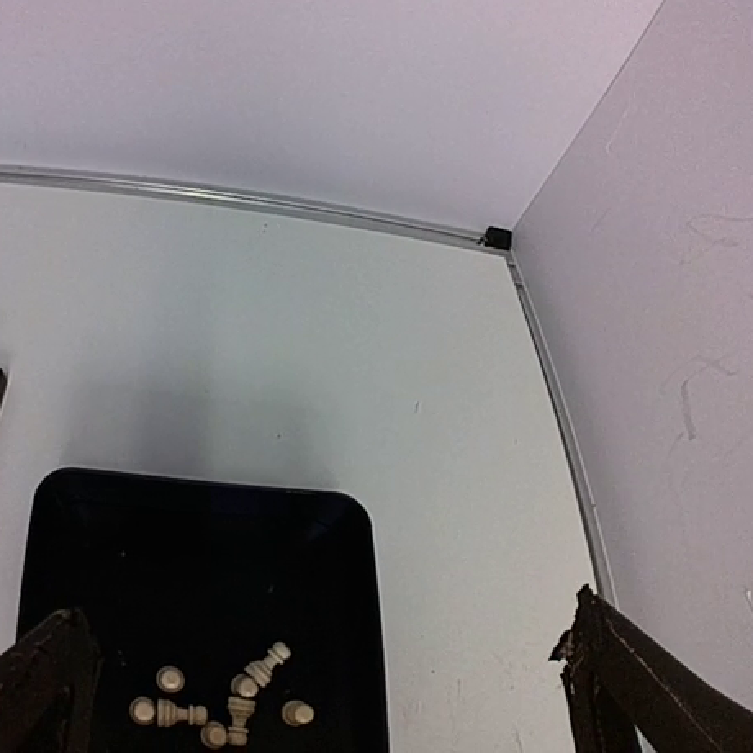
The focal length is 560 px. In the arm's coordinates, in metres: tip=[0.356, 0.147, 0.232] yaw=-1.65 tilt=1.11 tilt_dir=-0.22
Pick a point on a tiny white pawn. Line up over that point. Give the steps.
Tiny white pawn: pixel (297, 712)
Where the gripper would land: (218, 692)
Gap right in the image ≈ 0.041 m
Gap up in the image ≈ -0.011 m
Image right, in the arm's axes = (cos(yaw), sin(yaw)) = (cos(-1.65), sin(-1.65)) = (-0.079, -0.997)
Image up, in the arm's axes = (-sin(yaw), cos(yaw)) = (0.997, -0.079)
Move = gap right * image right + gap up * image up = 0.041 * (-0.079, -0.997) + (-0.011) * (0.997, -0.079) = (-0.014, -0.040) m
New position = tip + move = (0.356, 0.147) + (-0.014, -0.040) = (0.342, 0.107) m
Distance to move = sqrt((-0.014)^2 + (-0.040)^2) = 0.042 m
Lined up before moving (within 0.02 m)? 0.042 >= 0.02, so no
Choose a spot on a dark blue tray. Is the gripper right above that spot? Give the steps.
Dark blue tray: pixel (190, 573)
Where the gripper would land: (218, 692)
Gap right in the image ≈ -0.020 m
Gap up in the image ≈ 0.071 m
Image right, in the arm's axes = (cos(yaw), sin(yaw)) = (cos(-1.65), sin(-1.65)) = (-0.079, -0.997)
Image up, in the arm's axes = (-sin(yaw), cos(yaw)) = (0.997, -0.079)
Move = gap right * image right + gap up * image up = -0.020 * (-0.079, -0.997) + 0.071 * (0.997, -0.079) = (0.072, 0.014) m
New position = tip + move = (0.356, 0.147) + (0.072, 0.014) = (0.428, 0.161) m
Distance to move = sqrt(0.072^2 + 0.014^2) = 0.073 m
Lined up (within 0.02 m)? 0.073 >= 0.02, so no
